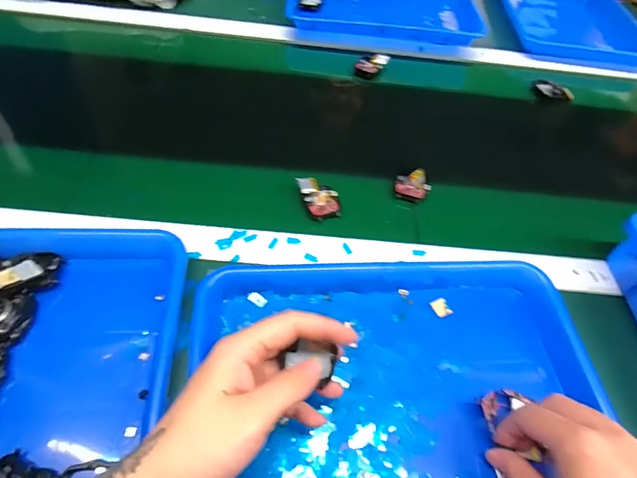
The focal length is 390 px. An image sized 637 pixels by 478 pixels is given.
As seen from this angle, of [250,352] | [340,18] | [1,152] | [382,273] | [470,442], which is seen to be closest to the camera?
[250,352]

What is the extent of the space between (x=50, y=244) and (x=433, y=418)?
380 mm

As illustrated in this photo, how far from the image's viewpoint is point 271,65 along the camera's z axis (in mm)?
736

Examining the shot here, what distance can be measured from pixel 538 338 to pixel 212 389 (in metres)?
0.30

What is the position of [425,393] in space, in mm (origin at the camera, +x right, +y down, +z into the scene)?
(90, 131, 328)

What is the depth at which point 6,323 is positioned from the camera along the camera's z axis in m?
0.31

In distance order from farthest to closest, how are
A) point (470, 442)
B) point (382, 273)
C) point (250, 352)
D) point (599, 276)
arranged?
point (599, 276)
point (382, 273)
point (470, 442)
point (250, 352)

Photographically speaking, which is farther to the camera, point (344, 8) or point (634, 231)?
point (344, 8)

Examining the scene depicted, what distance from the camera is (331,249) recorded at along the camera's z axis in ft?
1.34

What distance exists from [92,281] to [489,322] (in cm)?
38.3

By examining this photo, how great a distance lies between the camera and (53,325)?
0.34m

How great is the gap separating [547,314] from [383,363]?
161mm

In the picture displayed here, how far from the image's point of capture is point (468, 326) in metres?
0.37

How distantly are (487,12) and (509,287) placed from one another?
727 mm

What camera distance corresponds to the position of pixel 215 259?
1.277 ft

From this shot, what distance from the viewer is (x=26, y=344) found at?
323 millimetres

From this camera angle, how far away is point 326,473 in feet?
0.94

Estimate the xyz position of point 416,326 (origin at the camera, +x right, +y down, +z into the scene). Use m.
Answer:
(0.092, 0.082, 0.364)

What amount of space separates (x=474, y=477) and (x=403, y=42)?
629 millimetres

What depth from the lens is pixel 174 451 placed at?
195 millimetres

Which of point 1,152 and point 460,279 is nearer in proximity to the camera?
point 460,279

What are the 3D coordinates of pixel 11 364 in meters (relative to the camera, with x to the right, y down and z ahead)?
(-0.245, 0.100, 0.310)
